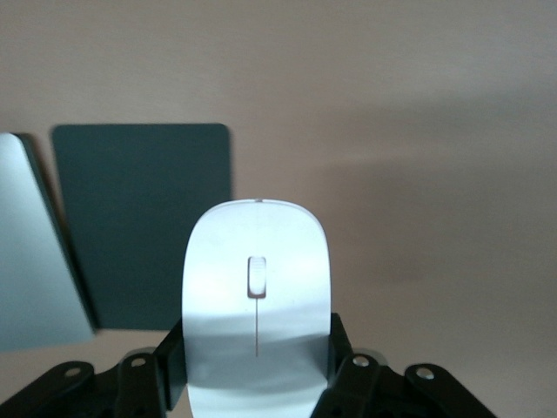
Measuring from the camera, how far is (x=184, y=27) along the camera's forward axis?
10.62 inches

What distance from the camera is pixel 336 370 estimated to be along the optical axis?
123 mm

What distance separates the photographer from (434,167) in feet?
0.963

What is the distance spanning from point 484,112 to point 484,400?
0.977 feet

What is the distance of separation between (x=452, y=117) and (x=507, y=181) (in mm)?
78

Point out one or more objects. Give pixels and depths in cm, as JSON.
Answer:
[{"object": "white mouse", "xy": [258, 252], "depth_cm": 12.6}]

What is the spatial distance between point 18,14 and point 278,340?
32.9cm

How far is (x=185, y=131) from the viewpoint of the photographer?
0.291 metres

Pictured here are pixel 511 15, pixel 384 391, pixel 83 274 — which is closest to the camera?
pixel 384 391

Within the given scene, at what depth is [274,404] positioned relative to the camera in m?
0.133

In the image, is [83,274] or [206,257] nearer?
[206,257]

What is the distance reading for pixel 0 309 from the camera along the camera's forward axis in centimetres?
33.5

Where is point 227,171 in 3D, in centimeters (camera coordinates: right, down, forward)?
(-4.8, -3.6, 29.9)

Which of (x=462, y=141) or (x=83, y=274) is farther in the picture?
(x=83, y=274)

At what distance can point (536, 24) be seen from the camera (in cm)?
26.1

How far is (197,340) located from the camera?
0.129 metres

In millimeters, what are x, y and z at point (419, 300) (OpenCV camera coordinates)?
(135, 85, 328)

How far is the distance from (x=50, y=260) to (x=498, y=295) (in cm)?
43.1
